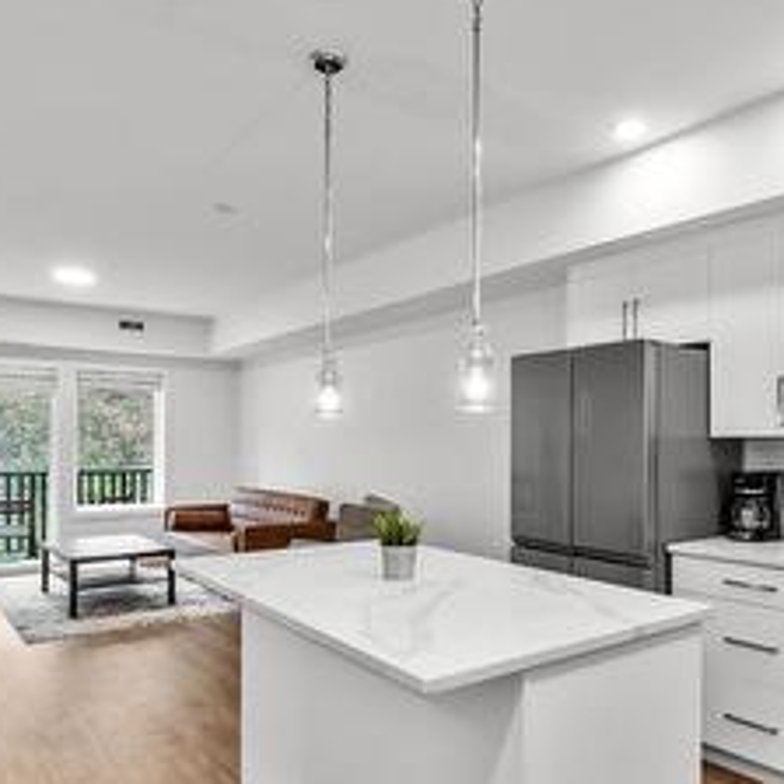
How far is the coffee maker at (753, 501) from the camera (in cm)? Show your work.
Edge pixels: (753, 470), (753, 541)
Real size ~ 32.2 cm
Apparent size = 541 - 470 = 71 px
Focal length ~ 750 px
Depth = focal length * real size / apparent size = 750 * 32.2 / 71 = 340.1 cm
